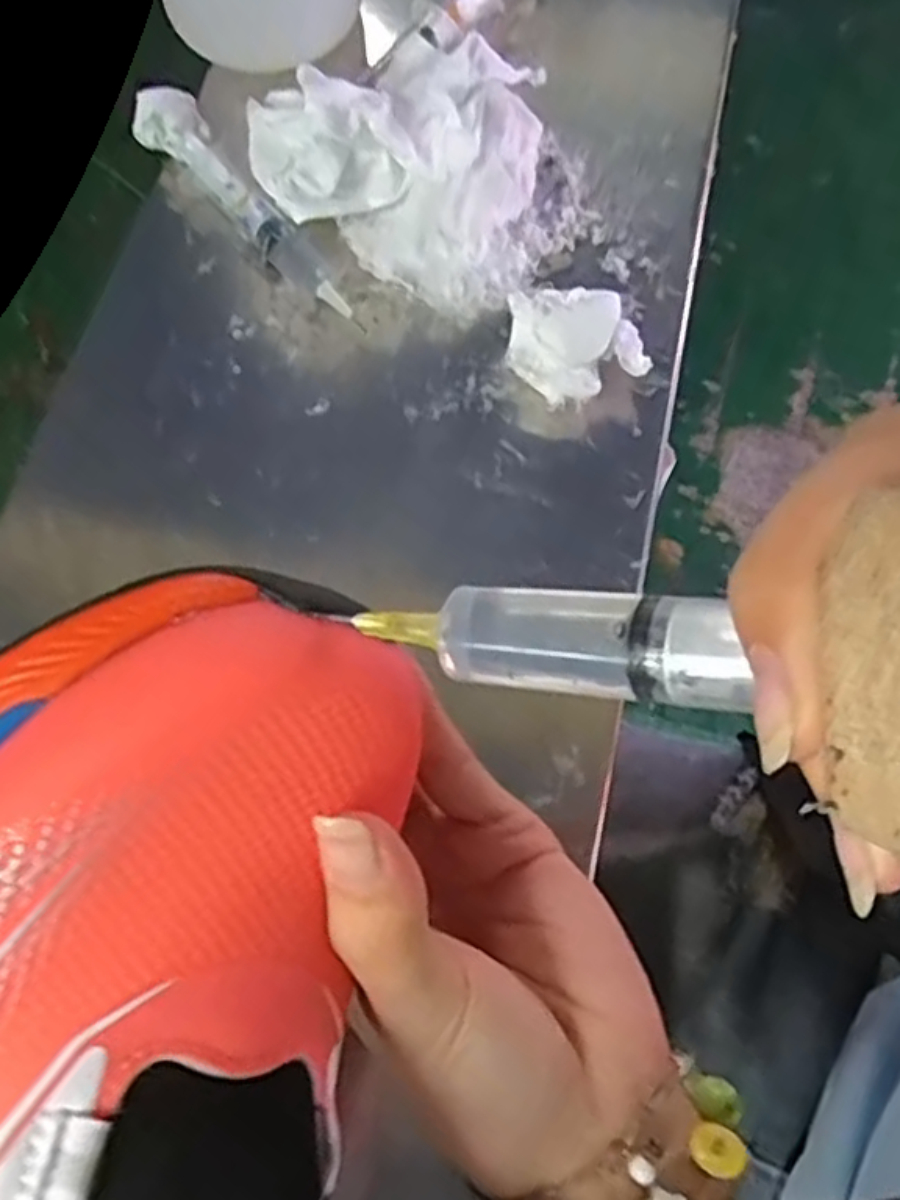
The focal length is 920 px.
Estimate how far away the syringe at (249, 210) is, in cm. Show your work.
Opposite edges: (134, 108), (364, 330)
True span ≈ 13.2 cm
Apparent span = √((364 - 134)² + (330 - 108)²) = 320 px
Depth = focal length × true span / apparent span = 920 × 13.2 / 320 = 38.0 cm
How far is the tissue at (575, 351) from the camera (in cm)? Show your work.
Opposite edges: (504, 358), (650, 358)
True span ≈ 5.6 cm
Apparent span = 650 - 504 = 146 px
Depth = focal length × true span / apparent span = 920 × 5.6 / 146 = 35.3 cm
